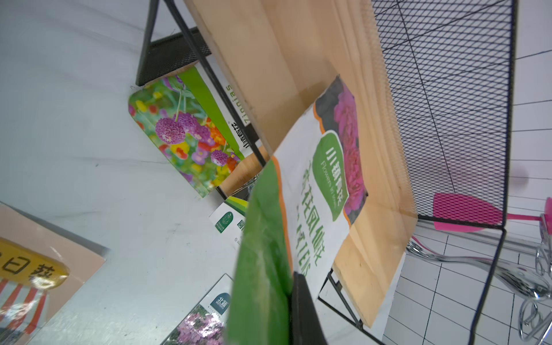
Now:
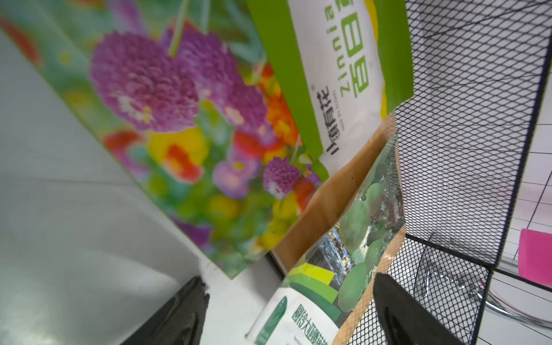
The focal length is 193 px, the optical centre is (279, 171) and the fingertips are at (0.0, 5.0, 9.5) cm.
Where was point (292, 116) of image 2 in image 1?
[221, 134]
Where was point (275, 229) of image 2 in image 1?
[219, 178]
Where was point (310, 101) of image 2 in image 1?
[228, 127]
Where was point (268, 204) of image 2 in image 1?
[214, 167]
